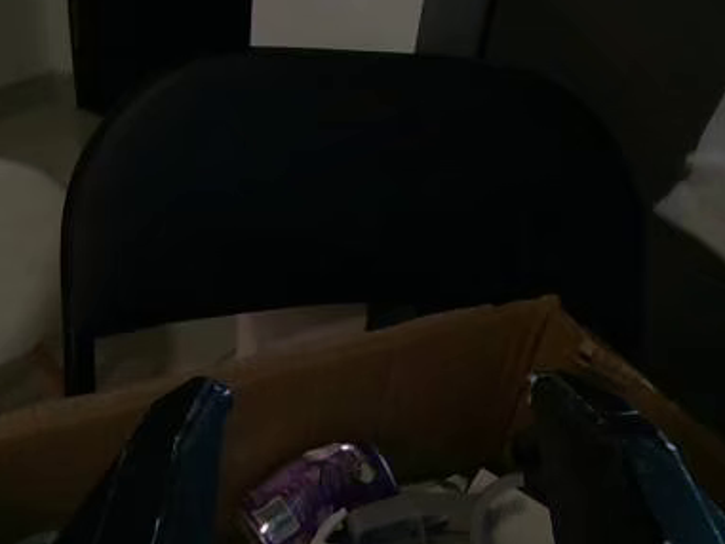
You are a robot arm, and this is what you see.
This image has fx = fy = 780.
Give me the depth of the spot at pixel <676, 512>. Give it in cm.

roughly 7.6cm

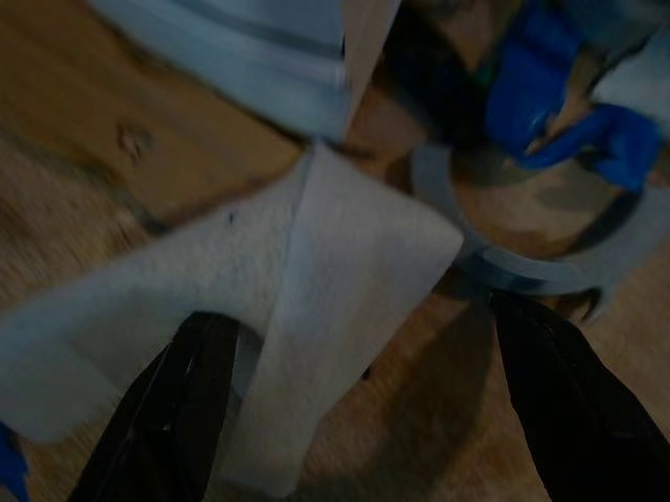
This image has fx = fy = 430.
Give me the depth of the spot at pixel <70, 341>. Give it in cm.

roughly 9.6cm

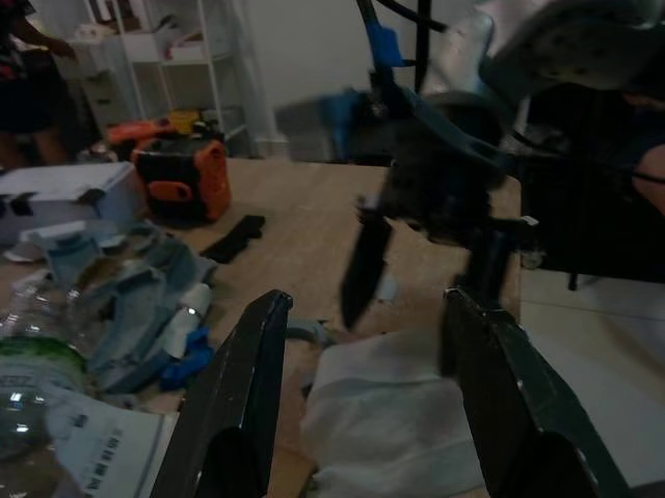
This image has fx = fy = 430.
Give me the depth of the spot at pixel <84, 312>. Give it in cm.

roughly 32.8cm

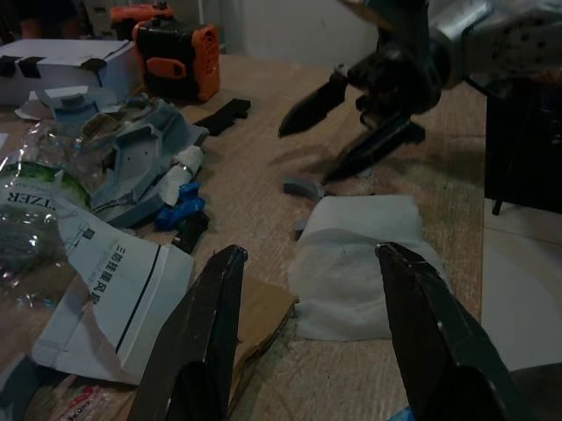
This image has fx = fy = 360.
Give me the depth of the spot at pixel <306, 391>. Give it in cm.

roughly 17.7cm

